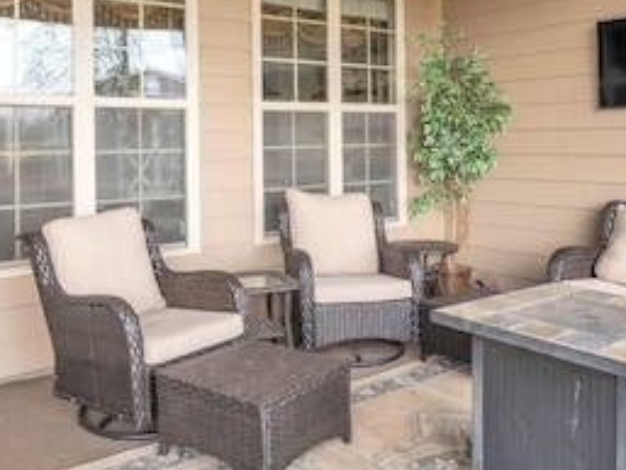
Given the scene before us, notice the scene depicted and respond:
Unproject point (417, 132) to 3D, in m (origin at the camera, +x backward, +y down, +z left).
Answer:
(-5.41, -0.84, -0.83)

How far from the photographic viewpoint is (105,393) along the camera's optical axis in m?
3.01

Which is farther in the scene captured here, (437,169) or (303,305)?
(437,169)

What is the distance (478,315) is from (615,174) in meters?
2.57

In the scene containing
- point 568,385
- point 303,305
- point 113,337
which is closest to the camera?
point 568,385

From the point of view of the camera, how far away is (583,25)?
4.60 m

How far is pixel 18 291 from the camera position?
3730mm

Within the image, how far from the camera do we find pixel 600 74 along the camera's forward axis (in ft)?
14.9

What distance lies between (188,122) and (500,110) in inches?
85.9

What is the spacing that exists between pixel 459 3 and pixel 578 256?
2379 mm

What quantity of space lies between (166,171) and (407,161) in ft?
7.12

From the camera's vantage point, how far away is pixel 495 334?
2.39m

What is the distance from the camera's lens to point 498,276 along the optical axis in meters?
5.40

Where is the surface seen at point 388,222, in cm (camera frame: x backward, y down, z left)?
(-553, -13, -60)

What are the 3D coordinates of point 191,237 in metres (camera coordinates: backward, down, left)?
(-4.38, -0.01, 0.78)

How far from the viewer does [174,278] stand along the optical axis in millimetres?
3565

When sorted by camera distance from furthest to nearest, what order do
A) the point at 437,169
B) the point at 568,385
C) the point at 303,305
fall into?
1. the point at 437,169
2. the point at 303,305
3. the point at 568,385

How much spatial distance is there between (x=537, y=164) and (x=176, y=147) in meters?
2.61

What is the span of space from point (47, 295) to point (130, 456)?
0.79 m

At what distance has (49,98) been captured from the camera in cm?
373

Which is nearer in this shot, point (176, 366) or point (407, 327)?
point (176, 366)

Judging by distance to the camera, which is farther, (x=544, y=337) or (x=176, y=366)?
(x=176, y=366)

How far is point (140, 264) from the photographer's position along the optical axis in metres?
3.52
